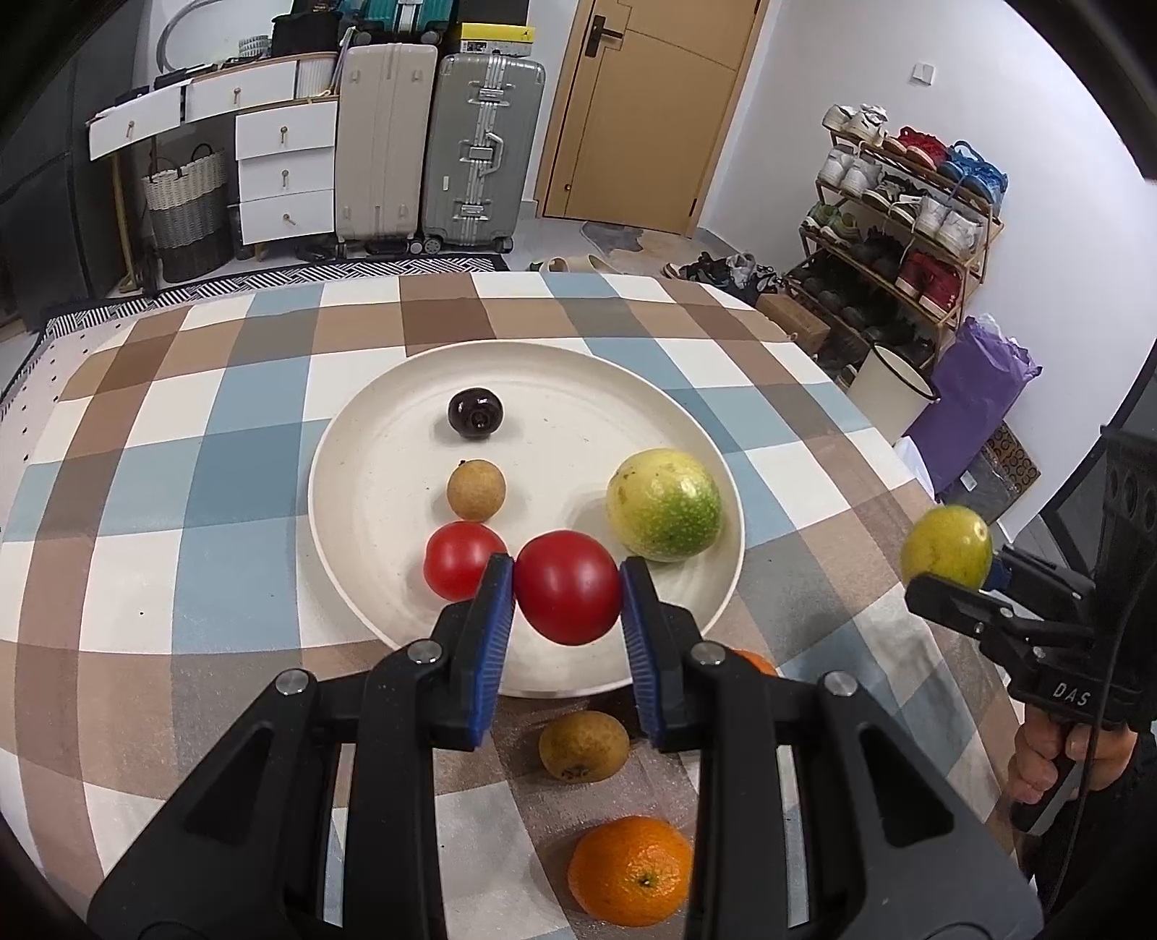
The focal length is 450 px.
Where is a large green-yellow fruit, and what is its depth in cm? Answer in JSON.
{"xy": [664, 510], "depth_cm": 19.9}
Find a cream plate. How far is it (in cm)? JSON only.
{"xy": [580, 413], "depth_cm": 29.8}
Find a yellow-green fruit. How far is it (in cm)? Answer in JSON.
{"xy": [580, 745], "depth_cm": 13.9}
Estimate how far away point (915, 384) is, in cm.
115.0
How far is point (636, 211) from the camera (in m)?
2.292
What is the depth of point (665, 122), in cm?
188.1
